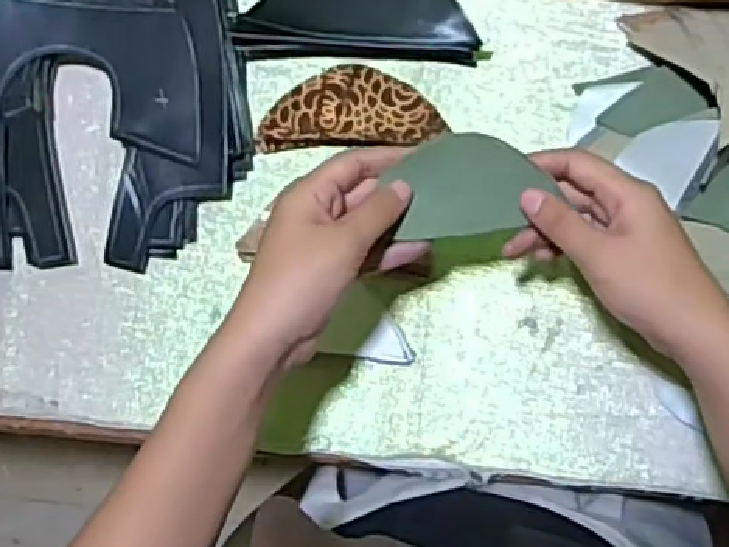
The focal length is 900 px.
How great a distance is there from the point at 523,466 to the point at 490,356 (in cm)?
7.0

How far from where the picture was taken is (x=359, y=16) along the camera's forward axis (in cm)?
55.1

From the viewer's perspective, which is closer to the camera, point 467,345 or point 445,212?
point 445,212

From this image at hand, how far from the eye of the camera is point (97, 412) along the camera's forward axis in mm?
573

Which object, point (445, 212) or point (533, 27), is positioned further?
point (533, 27)

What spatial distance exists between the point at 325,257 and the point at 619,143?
8.45 inches

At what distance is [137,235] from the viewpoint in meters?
0.569

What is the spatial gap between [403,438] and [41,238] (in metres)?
0.265

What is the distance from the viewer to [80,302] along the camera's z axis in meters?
0.581

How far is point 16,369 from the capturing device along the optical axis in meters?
0.581

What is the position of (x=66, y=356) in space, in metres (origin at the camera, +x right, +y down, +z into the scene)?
(-0.192, 0.054, 0.579)

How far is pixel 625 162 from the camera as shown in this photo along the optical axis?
530 millimetres

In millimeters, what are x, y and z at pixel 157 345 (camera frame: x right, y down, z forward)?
(-132, 47, 576)

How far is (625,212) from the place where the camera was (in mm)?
429

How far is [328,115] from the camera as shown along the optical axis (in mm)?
557

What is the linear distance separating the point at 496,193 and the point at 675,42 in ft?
0.543

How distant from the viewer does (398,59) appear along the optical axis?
57.4 cm

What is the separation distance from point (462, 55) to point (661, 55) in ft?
0.386

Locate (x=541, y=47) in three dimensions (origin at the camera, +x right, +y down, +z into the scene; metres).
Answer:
(0.110, -0.140, 0.564)

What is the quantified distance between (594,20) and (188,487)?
36.8cm
